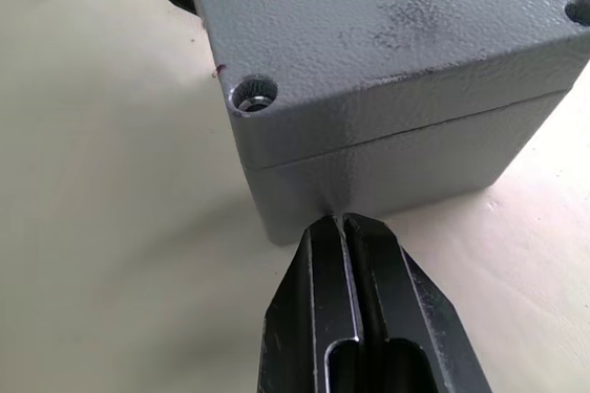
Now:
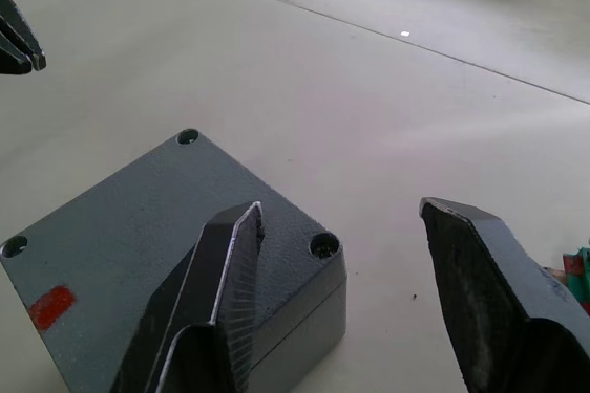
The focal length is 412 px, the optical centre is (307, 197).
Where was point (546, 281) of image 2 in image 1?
on the gripper
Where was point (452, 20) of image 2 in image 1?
out of view
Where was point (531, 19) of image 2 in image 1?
out of view
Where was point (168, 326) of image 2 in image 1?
on the gripper
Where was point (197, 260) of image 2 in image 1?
on the gripper
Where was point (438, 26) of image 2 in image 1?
out of view
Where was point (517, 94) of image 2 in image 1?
out of view
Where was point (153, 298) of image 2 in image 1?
on the gripper
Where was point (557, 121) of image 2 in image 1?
out of view
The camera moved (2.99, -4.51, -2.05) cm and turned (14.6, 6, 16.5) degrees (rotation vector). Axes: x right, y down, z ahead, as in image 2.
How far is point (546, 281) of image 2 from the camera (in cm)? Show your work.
Match in image 1: it moves with the camera, so can't triangulate
Depth ≈ 6.4 cm
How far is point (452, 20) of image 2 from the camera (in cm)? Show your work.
Match in image 1: out of view, so can't triangulate
Depth ≈ 27.1 cm
